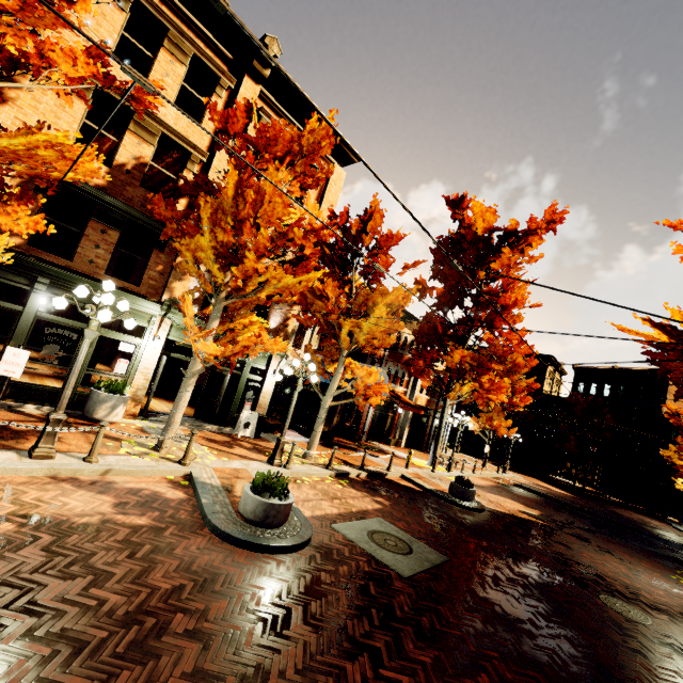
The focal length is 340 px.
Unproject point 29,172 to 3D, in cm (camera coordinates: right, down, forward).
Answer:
(-524, -284, 573)

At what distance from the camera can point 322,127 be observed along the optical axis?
1002 cm

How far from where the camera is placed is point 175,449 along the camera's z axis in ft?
31.0

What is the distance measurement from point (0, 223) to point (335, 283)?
8452mm

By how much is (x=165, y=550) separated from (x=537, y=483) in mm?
31945

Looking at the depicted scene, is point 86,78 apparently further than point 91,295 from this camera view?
No

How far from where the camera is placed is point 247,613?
14.3 feet

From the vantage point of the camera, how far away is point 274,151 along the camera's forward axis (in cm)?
840

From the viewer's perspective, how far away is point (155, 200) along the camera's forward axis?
29.8 feet

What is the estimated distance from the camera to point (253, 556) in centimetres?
566

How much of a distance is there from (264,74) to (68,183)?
26.2ft

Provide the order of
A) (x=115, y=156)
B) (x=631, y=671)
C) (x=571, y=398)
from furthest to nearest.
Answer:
1. (x=571, y=398)
2. (x=115, y=156)
3. (x=631, y=671)

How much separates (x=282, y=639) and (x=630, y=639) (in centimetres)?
712

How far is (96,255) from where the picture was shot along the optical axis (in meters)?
10.2

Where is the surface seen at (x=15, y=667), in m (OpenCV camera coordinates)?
(-2.80, 2.80, 2.93)

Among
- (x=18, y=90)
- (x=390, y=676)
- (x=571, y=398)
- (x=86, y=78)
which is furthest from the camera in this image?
(x=571, y=398)

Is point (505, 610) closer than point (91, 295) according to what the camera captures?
Yes

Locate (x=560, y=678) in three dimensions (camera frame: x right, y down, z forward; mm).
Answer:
(3136, 4814, 4883)

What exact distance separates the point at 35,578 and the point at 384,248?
12.1 metres

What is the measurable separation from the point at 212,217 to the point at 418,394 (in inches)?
844

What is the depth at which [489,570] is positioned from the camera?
794 cm

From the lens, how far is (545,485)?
3028cm

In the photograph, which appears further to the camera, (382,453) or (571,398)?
(571,398)
